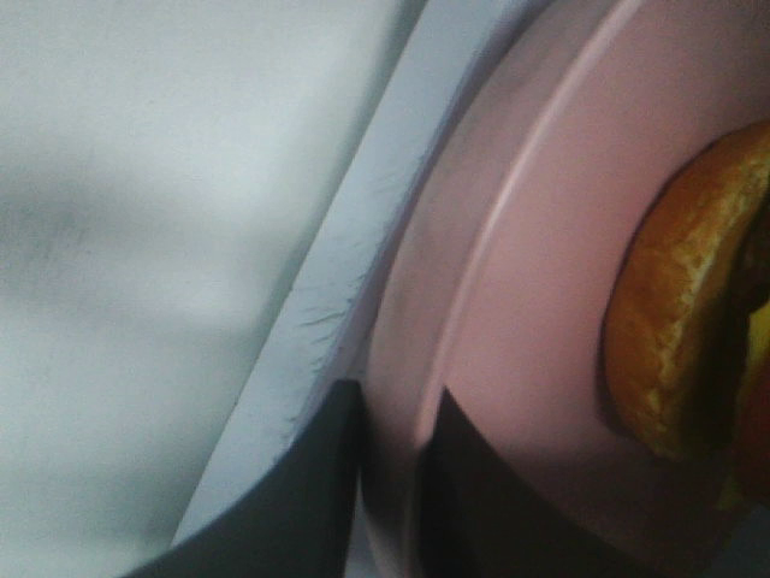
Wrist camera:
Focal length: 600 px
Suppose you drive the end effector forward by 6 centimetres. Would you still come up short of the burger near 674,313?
no
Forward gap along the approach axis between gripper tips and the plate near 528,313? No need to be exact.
3 centimetres
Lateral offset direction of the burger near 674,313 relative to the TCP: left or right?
right
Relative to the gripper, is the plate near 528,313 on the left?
no
